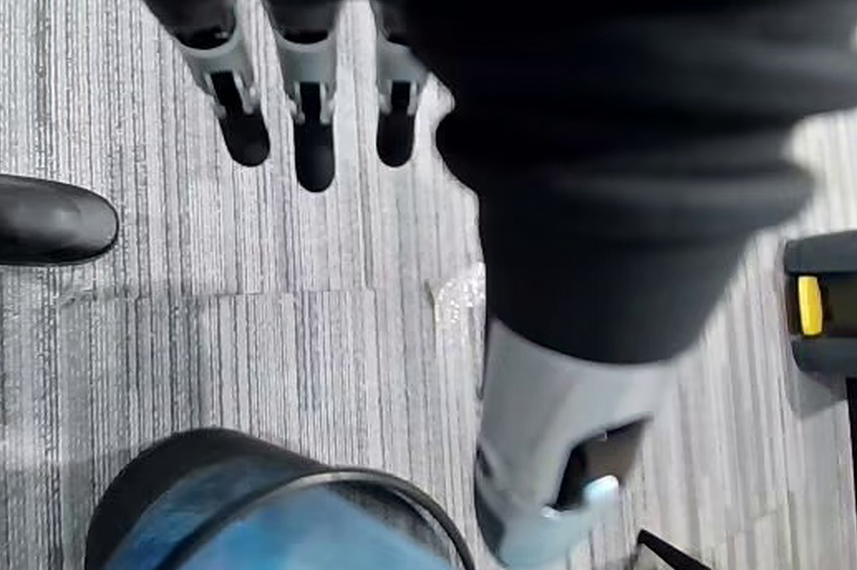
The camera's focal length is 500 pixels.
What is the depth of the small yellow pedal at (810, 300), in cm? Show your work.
True size ≈ 12.7 cm
Edges: (808, 275), (813, 334)
Apparent size = √((813 − 808)² + (334 − 275)²) = 59 px
Distance = focal length × true size / apparent size = 500 × 12.7 / 59 = 107.6 cm
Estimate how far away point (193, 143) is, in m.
0.479
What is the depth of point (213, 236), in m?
0.479
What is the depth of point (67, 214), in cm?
39.2
